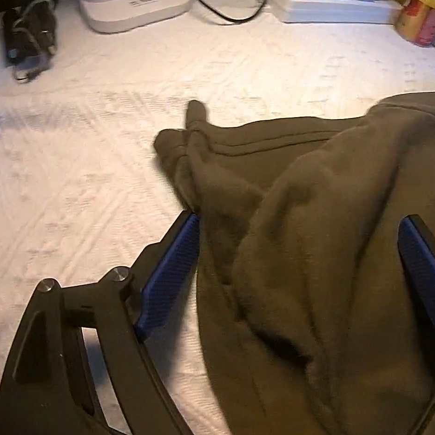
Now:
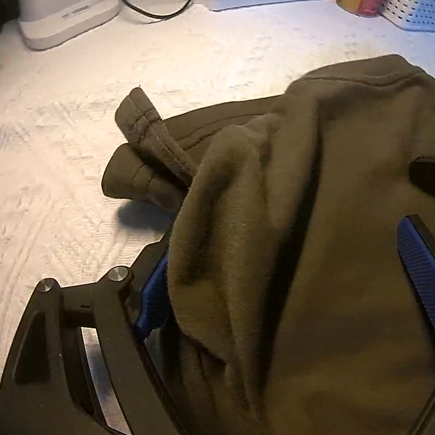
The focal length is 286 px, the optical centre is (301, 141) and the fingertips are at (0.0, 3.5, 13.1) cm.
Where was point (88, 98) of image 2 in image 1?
[165, 92]
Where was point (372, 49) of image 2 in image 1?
[428, 79]
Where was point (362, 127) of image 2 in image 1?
[429, 155]
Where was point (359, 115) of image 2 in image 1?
[427, 144]
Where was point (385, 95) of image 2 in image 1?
out of view
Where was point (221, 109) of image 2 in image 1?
[305, 123]
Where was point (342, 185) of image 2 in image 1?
[410, 205]
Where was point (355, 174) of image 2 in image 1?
[422, 197]
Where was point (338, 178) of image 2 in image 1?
[407, 198]
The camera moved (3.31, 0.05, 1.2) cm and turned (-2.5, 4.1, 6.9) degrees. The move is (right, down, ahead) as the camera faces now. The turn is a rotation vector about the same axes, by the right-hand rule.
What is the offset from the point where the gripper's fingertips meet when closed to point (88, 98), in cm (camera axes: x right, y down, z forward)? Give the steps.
Same point in image 1: (165, 92)
Lens distortion: too large to triangulate
Estimated depth ≈ 13.9 cm
Right of the camera ≈ -13.2 cm
Down from the camera ≈ -2.7 cm
From the fingertips = (right, down, depth) - fingertips = (-13.2, -2.7, 13.9) - (0.0, 3.5, 13.1) = (-13.2, -6.2, 0.8) cm
Would the fingertips close on that exact spot? no
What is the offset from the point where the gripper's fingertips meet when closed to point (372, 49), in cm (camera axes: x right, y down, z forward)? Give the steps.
Same point in image 1: (428, 79)
Lens distortion: too large to triangulate
Estimated depth ≈ 26.2 cm
Right of the camera ≈ 6.9 cm
Down from the camera ≈ -9.0 cm
From the fingertips = (right, down, depth) - fingertips = (6.9, -9.0, 26.2) - (0.0, 3.5, 13.1) = (6.9, -12.5, 13.1) cm
Would the fingertips close on that exact spot? no
